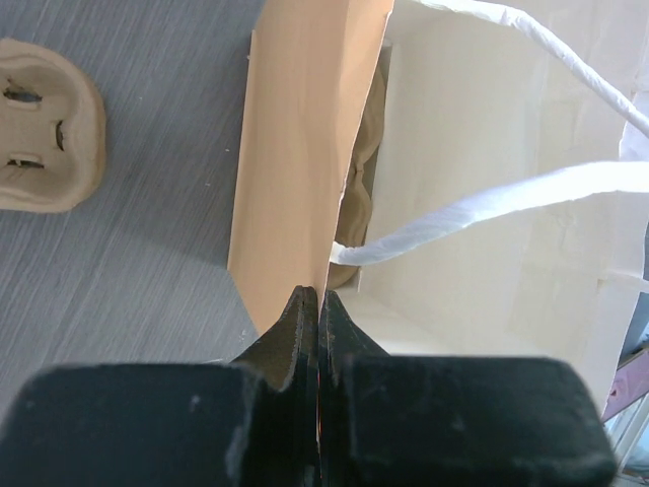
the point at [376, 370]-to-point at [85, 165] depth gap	22.6 centimetres
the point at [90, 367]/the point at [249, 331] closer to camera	the point at [90, 367]
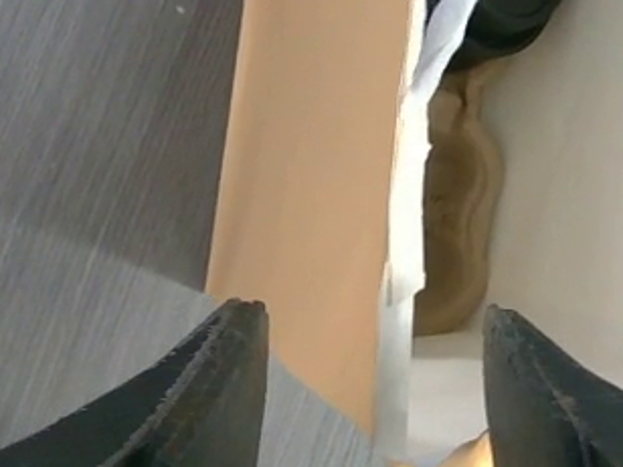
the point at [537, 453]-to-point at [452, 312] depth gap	26.8 centimetres
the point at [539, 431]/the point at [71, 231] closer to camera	the point at [539, 431]
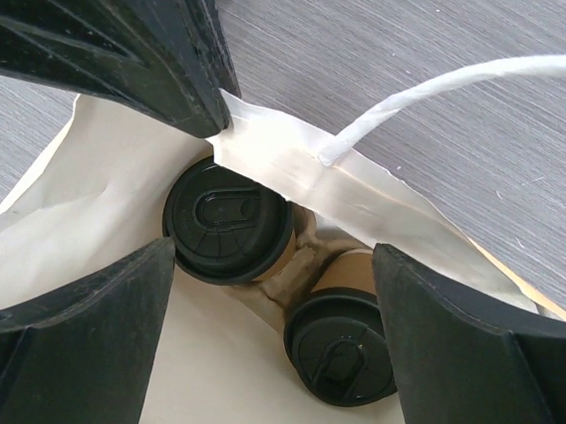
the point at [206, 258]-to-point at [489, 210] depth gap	12.6 centimetres
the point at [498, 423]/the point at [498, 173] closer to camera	the point at [498, 423]
